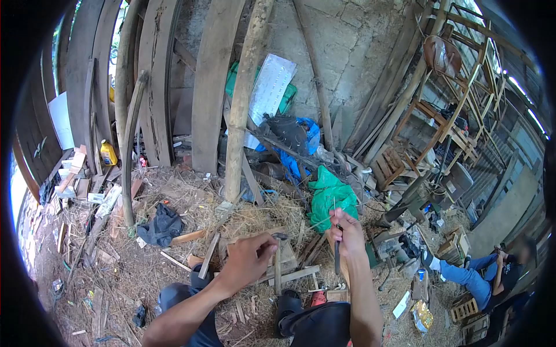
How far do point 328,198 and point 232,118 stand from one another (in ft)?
2.11

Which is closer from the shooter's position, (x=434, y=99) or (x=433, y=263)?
(x=433, y=263)

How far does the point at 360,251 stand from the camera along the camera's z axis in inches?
13.17

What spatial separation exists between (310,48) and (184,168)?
112.2 cm

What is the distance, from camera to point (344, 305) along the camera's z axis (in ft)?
1.11

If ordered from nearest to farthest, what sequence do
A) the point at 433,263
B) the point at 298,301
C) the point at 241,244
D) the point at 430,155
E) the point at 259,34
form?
the point at 241,244
the point at 259,34
the point at 298,301
the point at 433,263
the point at 430,155

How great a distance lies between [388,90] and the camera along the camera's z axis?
1230 mm

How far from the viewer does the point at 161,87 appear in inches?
26.94

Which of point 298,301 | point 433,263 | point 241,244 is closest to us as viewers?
point 241,244

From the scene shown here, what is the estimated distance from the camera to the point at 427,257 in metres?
1.03

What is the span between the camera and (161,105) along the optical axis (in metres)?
0.75

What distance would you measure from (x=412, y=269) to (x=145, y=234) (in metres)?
1.65

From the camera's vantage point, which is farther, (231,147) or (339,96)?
(339,96)

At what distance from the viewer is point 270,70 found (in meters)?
1.05

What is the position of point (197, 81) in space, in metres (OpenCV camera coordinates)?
(-0.447, -0.496, 0.732)

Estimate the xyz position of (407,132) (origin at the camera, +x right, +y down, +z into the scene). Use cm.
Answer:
(145.8, -54.5, 171.3)

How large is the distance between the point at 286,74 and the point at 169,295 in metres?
1.29

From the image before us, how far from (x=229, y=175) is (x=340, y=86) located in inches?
44.27

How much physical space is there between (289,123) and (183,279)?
40.48 inches

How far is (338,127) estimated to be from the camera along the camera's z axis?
1.45 metres

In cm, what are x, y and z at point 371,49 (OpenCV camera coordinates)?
(68.6, -102.7, 101.6)

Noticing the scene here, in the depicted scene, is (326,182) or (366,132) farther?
(366,132)

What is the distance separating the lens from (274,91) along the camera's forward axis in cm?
110.7
